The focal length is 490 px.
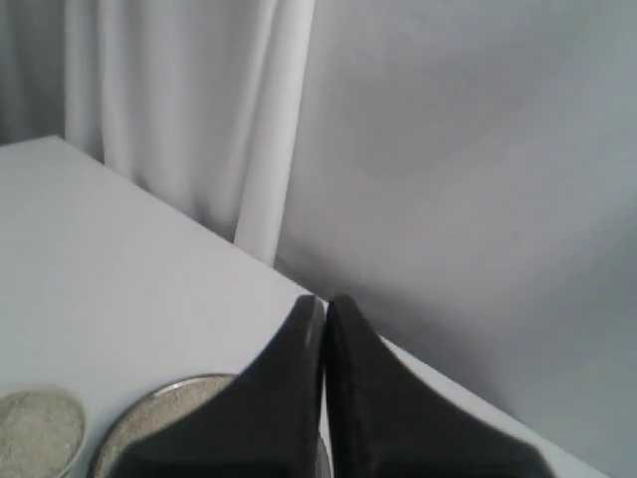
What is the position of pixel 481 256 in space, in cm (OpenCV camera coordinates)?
(21.4, 4.8, 64.4)

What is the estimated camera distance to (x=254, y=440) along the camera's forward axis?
5.9 cm

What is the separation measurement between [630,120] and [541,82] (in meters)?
0.094

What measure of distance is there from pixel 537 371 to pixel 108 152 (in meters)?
0.863

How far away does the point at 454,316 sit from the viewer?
2.297 feet

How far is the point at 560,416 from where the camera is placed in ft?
2.084

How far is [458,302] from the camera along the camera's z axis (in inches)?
27.09

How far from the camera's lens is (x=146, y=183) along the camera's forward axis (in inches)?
39.13

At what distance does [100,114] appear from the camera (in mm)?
1026

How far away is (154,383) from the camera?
599mm

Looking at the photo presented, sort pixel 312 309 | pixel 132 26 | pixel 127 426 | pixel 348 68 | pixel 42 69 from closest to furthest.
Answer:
pixel 312 309 < pixel 127 426 < pixel 348 68 < pixel 132 26 < pixel 42 69

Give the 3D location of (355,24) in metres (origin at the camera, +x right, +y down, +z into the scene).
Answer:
(0.050, -0.255, 0.643)

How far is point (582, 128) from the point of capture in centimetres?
52.4

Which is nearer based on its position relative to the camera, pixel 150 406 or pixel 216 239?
pixel 150 406

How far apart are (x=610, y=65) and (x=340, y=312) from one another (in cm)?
50.6

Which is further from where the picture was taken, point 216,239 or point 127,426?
point 216,239

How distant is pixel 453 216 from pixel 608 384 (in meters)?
0.266

